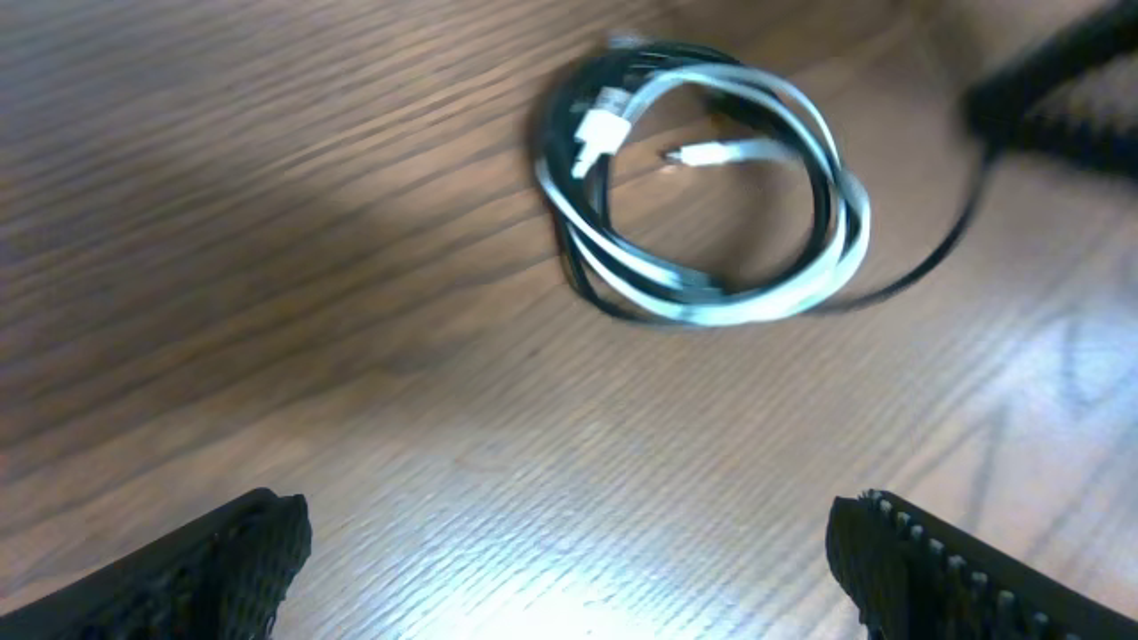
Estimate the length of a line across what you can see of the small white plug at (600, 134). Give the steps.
True span ≈ 1.9 cm
Edges: (582, 122), (619, 147)
Apparent span = √((619 − 582)² + (147 − 122)²) = 45 px
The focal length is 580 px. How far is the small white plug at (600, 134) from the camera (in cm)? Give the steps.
Distance from the camera = focal length × true span ÷ apparent span = 580 × 1.9 ÷ 45 = 24.5 cm
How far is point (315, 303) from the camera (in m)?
0.20
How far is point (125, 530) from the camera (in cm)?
17.0
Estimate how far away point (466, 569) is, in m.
0.20
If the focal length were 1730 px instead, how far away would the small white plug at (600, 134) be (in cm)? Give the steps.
Distance from the camera = focal length × true span ÷ apparent span = 1730 × 1.9 ÷ 45 = 73.0 cm
